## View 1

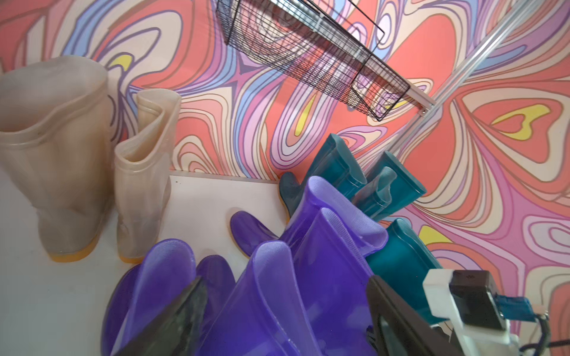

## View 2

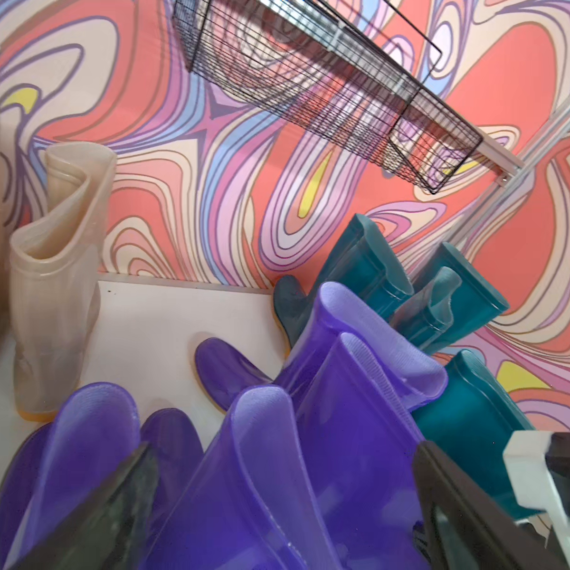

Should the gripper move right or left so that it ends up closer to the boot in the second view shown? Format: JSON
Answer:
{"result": "left"}
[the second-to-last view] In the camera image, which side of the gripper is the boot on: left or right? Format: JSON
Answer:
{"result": "left"}
